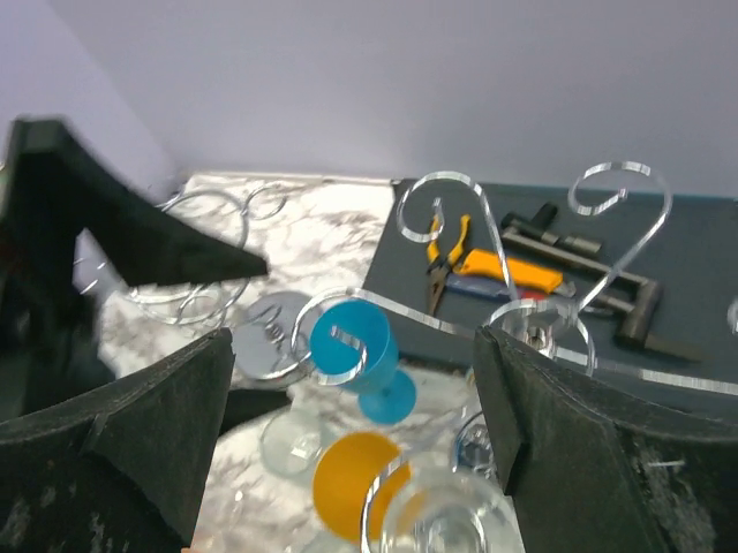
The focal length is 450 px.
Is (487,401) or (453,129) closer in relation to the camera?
(487,401)

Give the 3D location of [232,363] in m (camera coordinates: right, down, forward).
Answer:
(-0.046, 0.027, 0.148)

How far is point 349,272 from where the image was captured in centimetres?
69.3

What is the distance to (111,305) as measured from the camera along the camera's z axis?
0.775m

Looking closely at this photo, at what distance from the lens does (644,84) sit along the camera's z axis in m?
0.515

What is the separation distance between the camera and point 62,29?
715 mm

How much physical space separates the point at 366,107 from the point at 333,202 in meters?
0.177

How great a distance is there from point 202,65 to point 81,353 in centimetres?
65.1

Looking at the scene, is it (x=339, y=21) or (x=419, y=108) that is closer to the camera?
(x=339, y=21)

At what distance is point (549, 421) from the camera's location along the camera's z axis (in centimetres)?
8.8

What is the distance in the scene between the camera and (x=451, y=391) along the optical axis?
1.819 ft

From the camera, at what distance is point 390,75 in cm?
61.4

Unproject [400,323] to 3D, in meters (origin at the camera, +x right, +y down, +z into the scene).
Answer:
(0.036, 0.055, 0.575)

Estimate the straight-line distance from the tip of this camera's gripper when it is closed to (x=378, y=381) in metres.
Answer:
0.312

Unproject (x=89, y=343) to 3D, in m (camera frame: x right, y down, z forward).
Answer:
(-0.126, 0.029, 0.200)

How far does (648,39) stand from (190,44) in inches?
24.15

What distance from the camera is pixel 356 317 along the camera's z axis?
476mm

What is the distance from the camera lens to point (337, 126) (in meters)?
0.723

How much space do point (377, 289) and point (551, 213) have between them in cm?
25.2

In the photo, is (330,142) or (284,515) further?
(330,142)

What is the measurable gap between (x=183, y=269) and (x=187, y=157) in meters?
0.783

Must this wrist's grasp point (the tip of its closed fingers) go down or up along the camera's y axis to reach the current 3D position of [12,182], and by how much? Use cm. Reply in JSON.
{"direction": "up", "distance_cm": 5.4}

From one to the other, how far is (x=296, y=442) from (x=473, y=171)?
475 millimetres

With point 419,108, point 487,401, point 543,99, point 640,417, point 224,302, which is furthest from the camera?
point 224,302

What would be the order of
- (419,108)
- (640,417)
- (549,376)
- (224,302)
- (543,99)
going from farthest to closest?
(224,302) > (419,108) > (543,99) > (549,376) > (640,417)

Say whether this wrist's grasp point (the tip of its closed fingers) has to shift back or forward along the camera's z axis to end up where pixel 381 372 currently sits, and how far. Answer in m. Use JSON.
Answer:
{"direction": "forward", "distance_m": 0.288}

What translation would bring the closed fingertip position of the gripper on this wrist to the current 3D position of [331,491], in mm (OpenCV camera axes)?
(-29, 160, 232)
